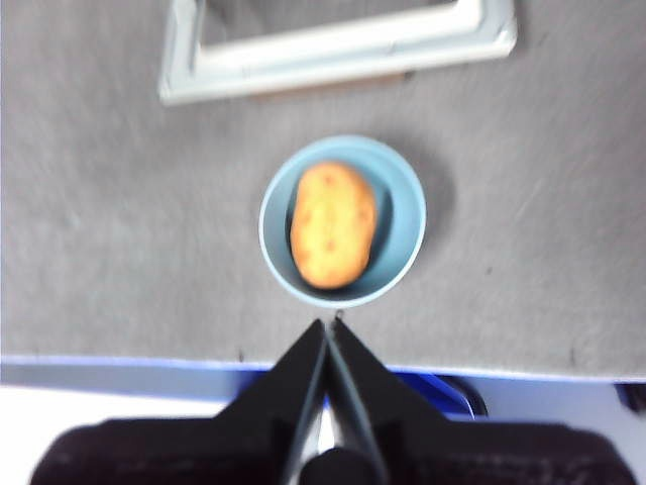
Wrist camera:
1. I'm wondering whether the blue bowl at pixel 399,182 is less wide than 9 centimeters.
No
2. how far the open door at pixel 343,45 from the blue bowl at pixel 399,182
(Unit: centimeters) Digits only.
13.2
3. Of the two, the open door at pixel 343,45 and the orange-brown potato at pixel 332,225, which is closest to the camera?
orange-brown potato
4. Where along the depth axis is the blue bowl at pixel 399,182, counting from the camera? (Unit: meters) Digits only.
0.328
